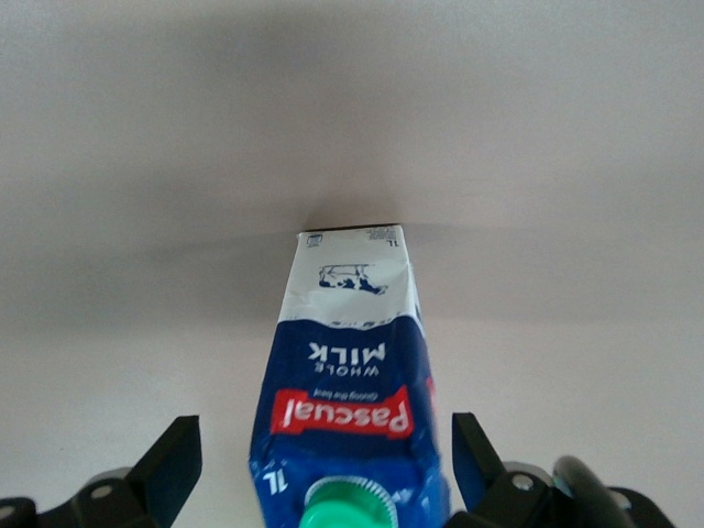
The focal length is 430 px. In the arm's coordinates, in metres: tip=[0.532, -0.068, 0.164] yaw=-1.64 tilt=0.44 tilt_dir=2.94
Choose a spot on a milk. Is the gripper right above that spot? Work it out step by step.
Milk: at (350, 364)
Spot straight below the gripper: (340, 310)
Gap right in the picture ≈ 0.006 m
Gap up in the picture ≈ -0.005 m
Picture right, in the arm's axes = (cos(yaw), sin(yaw)) = (cos(-1.64), sin(-1.64)) = (-0.069, -0.998)
Picture up, in the arm's axes = (-sin(yaw), cos(yaw)) = (0.998, -0.069)
Move = gap right · picture right + gap up · picture up = 0.006 · (-0.069, -0.998) + (-0.005) · (0.998, -0.069) = (-0.005, -0.006) m
Target = tip + move = (0.532, -0.068) + (-0.005, -0.006) = (0.527, -0.074) m
Distance to move = √((-0.005)² + (-0.006)²) = 0.008 m
Lined up (within 0.02 m)? 0.008 < 0.02, so yes
